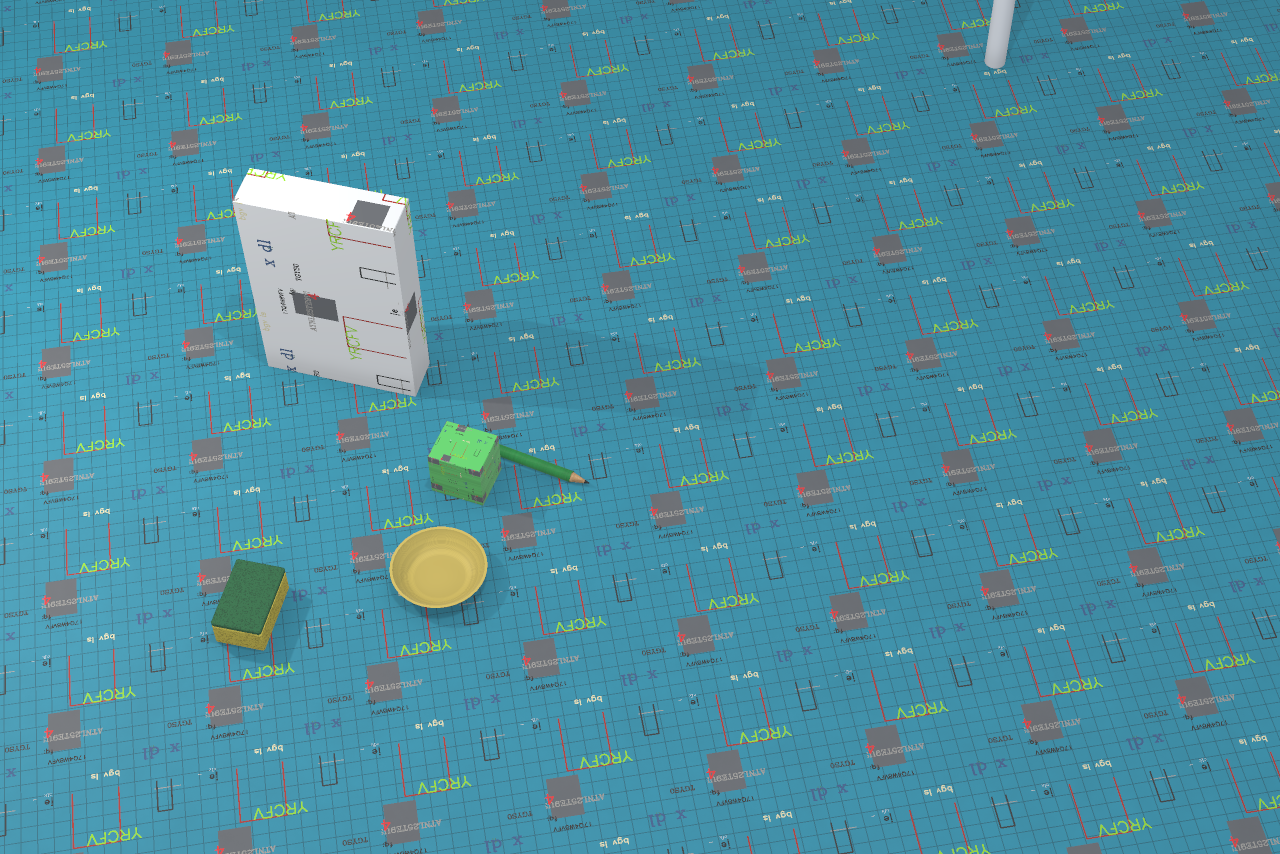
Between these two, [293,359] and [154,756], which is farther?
[293,359]

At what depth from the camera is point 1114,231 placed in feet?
9.463

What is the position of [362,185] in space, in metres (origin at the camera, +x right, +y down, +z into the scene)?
(-0.361, -0.314, 2.942)

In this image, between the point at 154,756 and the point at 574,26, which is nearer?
the point at 154,756

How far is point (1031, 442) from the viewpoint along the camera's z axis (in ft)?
8.794

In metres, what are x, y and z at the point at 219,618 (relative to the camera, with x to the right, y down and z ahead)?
(-0.463, 0.211, 2.492)

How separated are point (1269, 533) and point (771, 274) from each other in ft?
2.249

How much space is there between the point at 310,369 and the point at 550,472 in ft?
1.092

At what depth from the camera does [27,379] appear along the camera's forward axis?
274.9 centimetres

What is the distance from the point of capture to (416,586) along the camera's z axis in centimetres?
255.7

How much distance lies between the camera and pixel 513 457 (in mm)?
2658

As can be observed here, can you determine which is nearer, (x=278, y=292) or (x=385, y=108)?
(x=278, y=292)

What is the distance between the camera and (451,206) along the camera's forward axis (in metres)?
2.919

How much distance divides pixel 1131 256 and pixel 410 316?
92.0 cm

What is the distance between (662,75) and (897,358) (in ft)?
1.874

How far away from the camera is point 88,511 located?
262.9 centimetres

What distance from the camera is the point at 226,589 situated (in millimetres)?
2515
